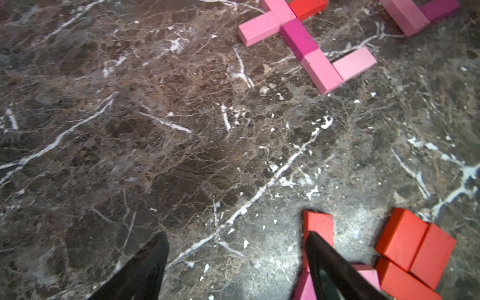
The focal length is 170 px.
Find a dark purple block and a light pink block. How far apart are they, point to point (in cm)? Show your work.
Dark purple block: pixel (297, 38), depth ≈ 25.7 cm
Light pink block: pixel (355, 63), depth ≈ 24.7 cm
Difference in the image plane ≈ 9.1 cm
Depth difference = 25.7 - 24.7 = 1.0 cm
Distance = √(difference in the image plane² + depth difference²) = √(9.1² + 1.0²) = 9.2 cm
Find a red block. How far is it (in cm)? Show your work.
Location: (405, 229)
Opposite edges: (391, 260), (413, 214)
Apparent span = √((413 - 391)² + (260 - 214)²) = 51 px
Actual span ≈ 5.8 cm
Distance from the camera = focal length · actual span / apparent span = 170 · 5.8 / 51 = 19.3 cm
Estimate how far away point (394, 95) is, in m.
0.250
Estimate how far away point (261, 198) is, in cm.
22.2
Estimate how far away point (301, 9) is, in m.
0.268
